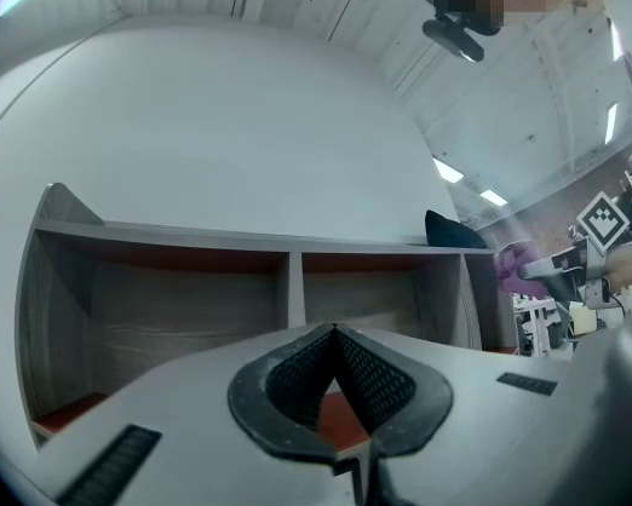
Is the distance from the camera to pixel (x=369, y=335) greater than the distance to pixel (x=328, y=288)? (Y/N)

N

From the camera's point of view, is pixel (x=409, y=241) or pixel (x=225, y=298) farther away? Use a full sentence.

Of pixel (x=225, y=298) and pixel (x=409, y=241), the one sitting further away is pixel (x=409, y=241).

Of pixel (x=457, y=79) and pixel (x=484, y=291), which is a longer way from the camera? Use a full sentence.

In this photo, of pixel (x=457, y=79) and pixel (x=484, y=291), the more distant one is pixel (x=457, y=79).

